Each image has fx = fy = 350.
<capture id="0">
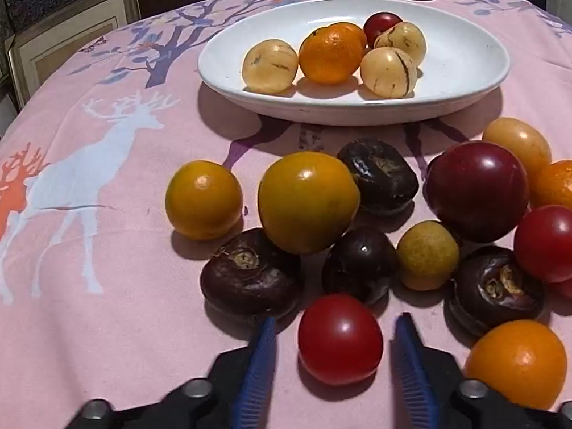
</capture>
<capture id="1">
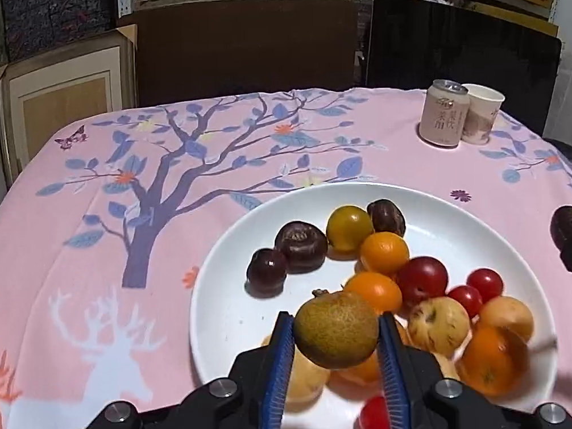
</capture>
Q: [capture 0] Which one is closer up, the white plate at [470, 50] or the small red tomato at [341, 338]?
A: The small red tomato.
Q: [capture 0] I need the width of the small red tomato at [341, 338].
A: Approximately 1.1 in.
